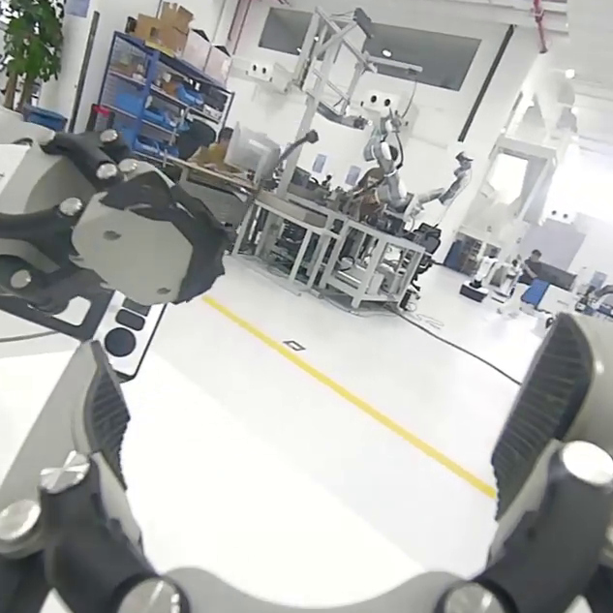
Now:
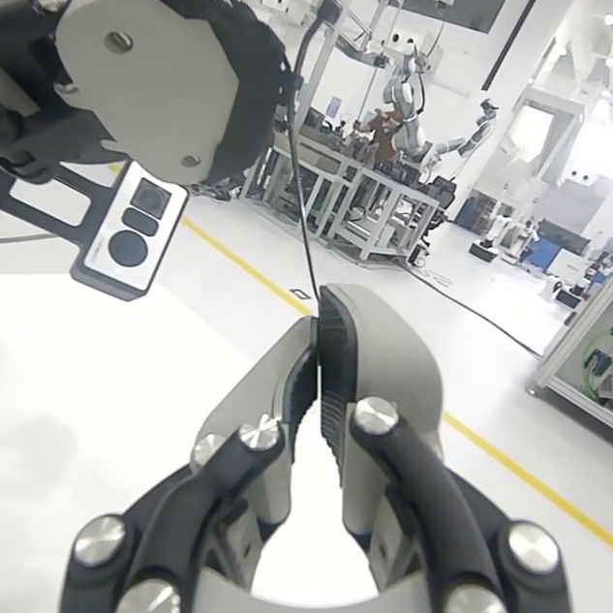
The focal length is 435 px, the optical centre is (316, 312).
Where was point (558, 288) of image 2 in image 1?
[550, 324]
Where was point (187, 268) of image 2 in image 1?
[181, 332]
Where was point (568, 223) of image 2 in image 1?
[554, 260]
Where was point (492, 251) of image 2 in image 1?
[482, 291]
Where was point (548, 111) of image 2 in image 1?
[522, 157]
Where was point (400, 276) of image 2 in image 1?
[393, 321]
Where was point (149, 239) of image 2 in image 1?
[137, 333]
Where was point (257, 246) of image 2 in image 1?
[250, 299]
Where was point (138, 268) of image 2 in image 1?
[128, 357]
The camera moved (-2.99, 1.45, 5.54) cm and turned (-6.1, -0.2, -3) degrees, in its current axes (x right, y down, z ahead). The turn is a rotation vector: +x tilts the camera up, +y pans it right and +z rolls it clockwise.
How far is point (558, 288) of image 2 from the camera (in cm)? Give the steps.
In image 1: (550, 324)
Lens distortion: small
Corrected for the turn = (550, 324) rotated by (6.1, 0.2, 3) degrees = (553, 290)
Shift in x = 553 - 558 = -5 px, too small to triangulate
Depth by eye ≈ 570.9 cm
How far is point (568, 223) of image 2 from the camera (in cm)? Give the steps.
In image 1: (554, 260)
Lens distortion: small
Corrected for the turn = (554, 260) rotated by (6.1, 0.2, 3) degrees = (564, 225)
Shift in x = 564 - 568 = -4 px, too small to triangulate
Depth by eye ≈ 578.6 cm
